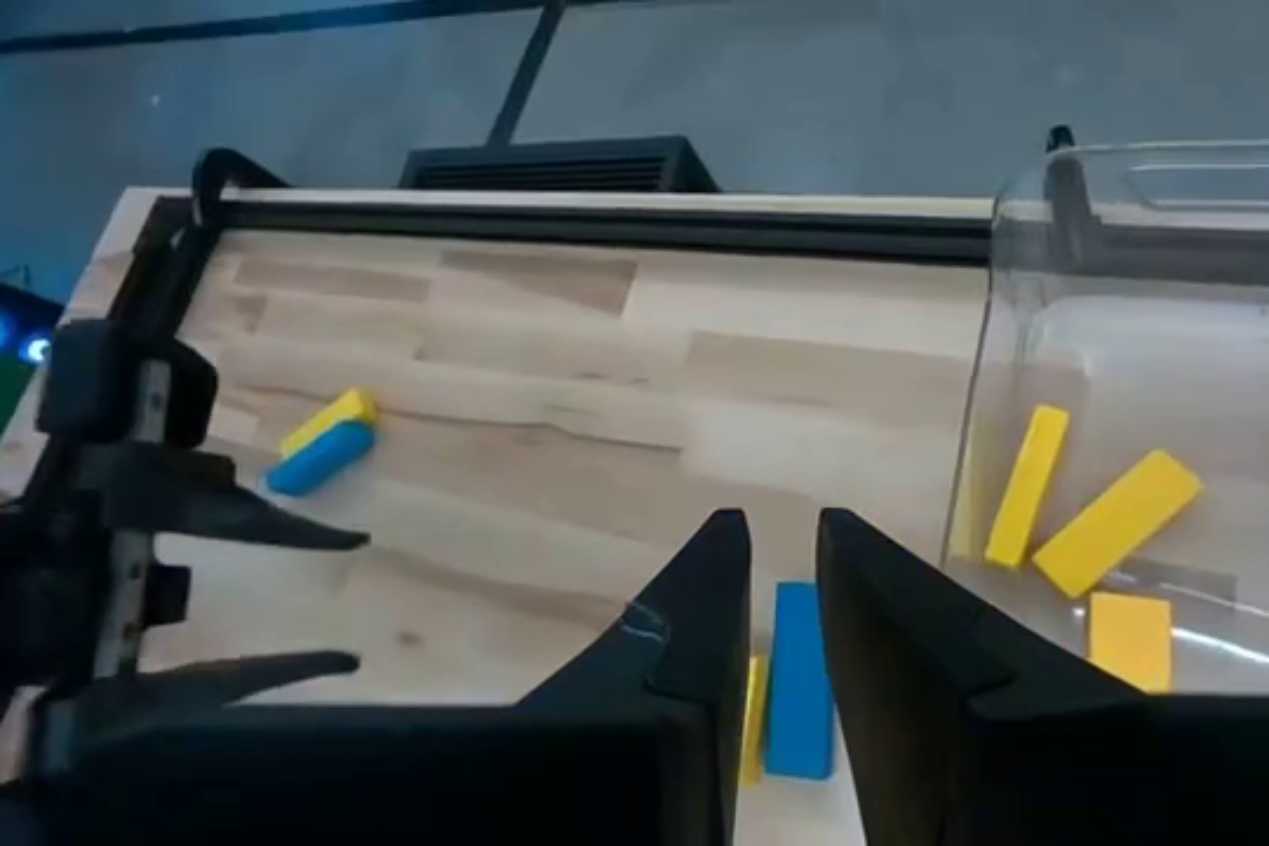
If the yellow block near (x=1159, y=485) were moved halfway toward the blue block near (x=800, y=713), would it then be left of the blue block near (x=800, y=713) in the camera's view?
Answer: No.
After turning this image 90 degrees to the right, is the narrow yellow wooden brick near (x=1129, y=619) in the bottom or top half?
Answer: Bottom.
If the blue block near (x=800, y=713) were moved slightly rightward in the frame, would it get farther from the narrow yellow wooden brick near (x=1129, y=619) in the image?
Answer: No.
